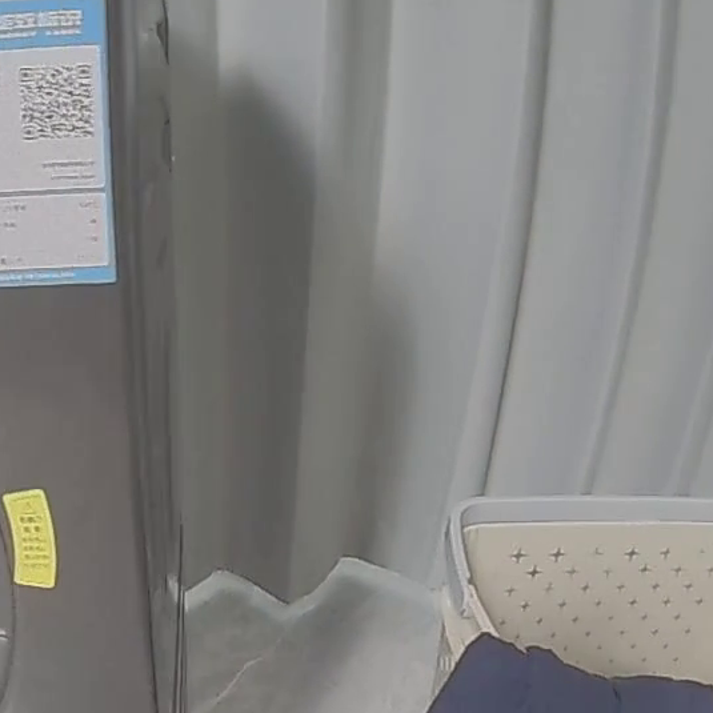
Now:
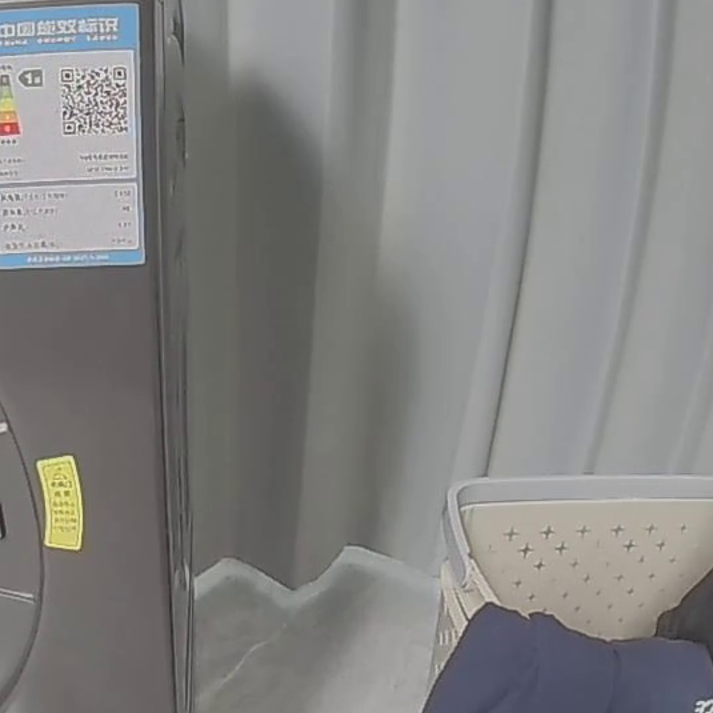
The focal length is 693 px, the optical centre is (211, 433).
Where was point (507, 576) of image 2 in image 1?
[511, 600]
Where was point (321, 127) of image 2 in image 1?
[314, 130]
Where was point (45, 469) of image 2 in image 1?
[13, 503]
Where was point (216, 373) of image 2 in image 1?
[207, 384]
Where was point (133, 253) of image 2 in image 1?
[102, 270]
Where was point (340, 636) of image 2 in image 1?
[337, 651]
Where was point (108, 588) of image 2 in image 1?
[85, 622]
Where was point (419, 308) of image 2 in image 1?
[416, 316]
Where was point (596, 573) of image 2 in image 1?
[608, 597]
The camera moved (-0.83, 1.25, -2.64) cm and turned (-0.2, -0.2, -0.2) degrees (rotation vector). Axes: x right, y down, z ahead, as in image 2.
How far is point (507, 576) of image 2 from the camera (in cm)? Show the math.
Match in image 1: (511, 600)
Lens distortion: too large to triangulate
Depth ≈ 65.9 cm
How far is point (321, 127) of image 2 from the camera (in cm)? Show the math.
Match in image 1: (314, 130)
Lens distortion: too large to triangulate
Depth ≈ 73.7 cm
